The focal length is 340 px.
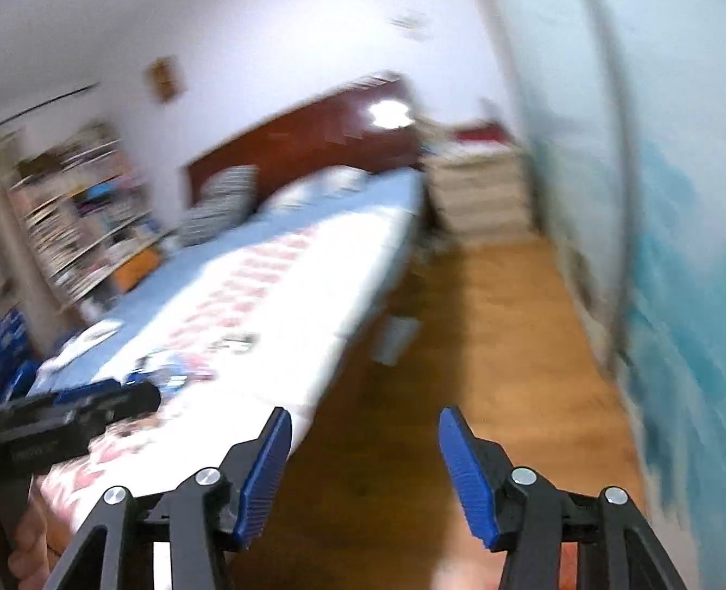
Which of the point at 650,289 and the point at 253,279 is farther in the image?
the point at 253,279

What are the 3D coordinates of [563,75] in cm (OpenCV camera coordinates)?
(57.3, -66.0, 69.0)

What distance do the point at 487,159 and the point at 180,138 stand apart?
2212 mm

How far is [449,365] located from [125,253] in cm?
253.8

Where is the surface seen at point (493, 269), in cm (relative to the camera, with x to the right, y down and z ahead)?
(62.9, -13.3, 153.8)

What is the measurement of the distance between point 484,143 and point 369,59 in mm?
862

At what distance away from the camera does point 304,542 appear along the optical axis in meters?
0.68

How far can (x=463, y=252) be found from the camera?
1806 mm

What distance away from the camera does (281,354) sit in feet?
1.67

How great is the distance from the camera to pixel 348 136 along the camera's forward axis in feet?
5.94

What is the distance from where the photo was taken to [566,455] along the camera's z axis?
26.19 inches

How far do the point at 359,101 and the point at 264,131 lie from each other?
0.66m

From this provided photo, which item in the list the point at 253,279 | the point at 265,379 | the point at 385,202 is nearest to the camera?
the point at 265,379

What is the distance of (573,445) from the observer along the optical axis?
2.234 feet

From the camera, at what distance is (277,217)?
1675 millimetres

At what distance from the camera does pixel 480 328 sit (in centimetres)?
120.2

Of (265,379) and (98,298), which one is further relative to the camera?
(98,298)

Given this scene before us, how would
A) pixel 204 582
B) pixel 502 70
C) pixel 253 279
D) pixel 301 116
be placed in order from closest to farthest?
pixel 204 582 < pixel 253 279 < pixel 502 70 < pixel 301 116

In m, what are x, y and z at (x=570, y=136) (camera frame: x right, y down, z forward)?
(0.643, -0.518, 0.824)

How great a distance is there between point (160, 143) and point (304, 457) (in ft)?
9.19

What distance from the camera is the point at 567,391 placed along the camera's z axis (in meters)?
0.83

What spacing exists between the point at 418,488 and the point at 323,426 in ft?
1.44

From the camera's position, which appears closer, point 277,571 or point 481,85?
point 277,571
